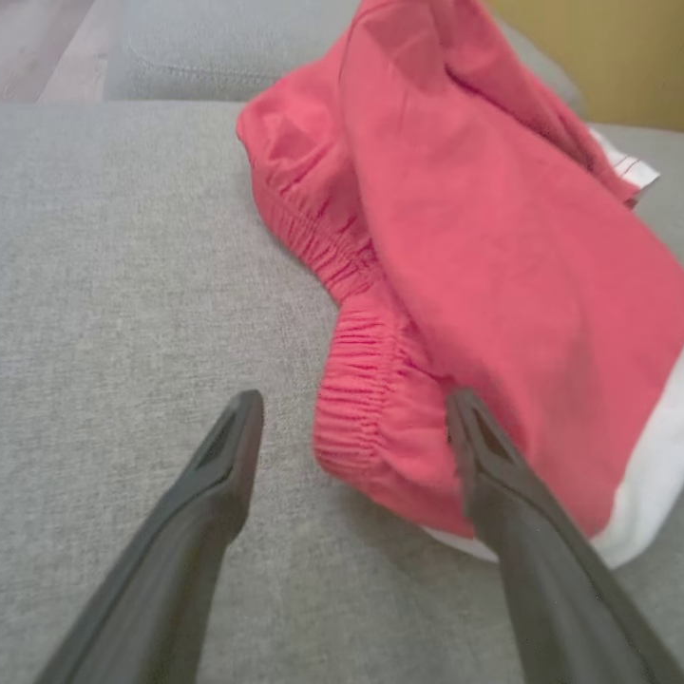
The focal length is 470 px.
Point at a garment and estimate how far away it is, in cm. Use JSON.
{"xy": [442, 193], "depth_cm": 13.7}
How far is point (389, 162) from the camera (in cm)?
13.8
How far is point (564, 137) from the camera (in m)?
0.20
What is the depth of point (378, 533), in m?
0.12
